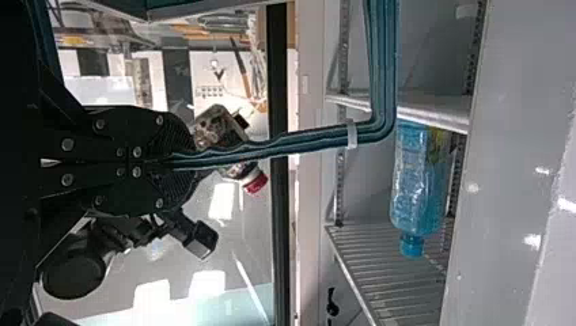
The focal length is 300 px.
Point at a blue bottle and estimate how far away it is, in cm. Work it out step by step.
Location: (420, 185)
Endpoints: (393, 188), (447, 192)
Size in pixels = √((447 - 393)² + (192 - 188)²) = 54 px
Actual size ≈ 6.8 cm
Depth = focal length · actual size / size in pixels = 300 · 6.8 / 54 = 37.8 cm
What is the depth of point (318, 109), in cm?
60.2
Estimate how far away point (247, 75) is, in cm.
60.5
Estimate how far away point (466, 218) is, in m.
0.134
